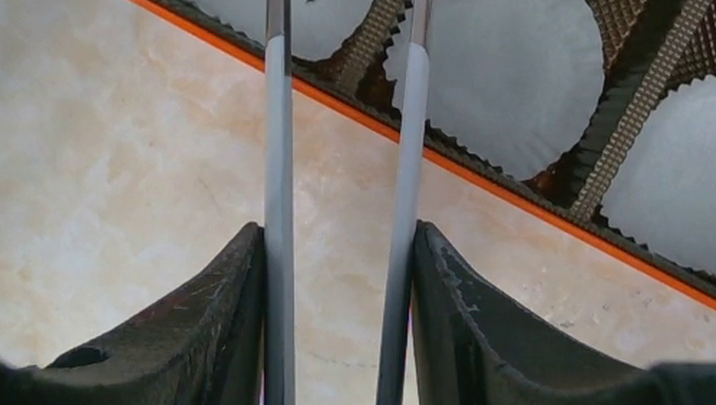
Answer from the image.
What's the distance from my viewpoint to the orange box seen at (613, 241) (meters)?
0.257 m.
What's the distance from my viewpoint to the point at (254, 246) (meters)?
0.124 m.
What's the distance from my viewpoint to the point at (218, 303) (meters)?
0.095 m.
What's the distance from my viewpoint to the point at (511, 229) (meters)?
0.291 m.
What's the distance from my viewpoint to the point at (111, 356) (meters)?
0.074 m.
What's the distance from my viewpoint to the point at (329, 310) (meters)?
0.302 m.
